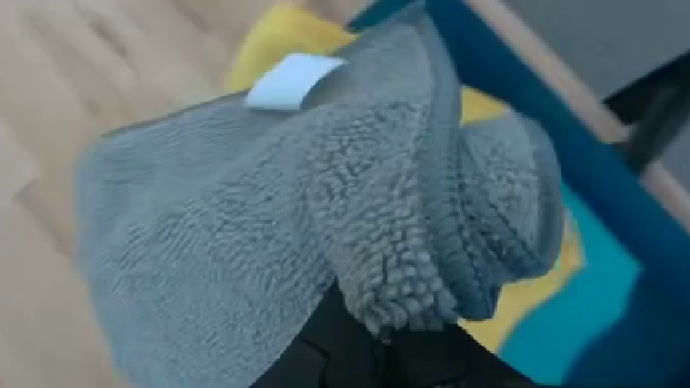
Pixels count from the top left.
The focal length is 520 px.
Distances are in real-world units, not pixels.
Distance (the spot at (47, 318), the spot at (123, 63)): 16 cm
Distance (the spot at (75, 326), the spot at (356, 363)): 27 cm
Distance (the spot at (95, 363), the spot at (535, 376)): 24 cm
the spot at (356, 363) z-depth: 7 cm
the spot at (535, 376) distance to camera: 28 cm
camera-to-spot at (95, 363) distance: 28 cm
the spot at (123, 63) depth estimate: 30 cm
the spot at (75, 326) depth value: 28 cm
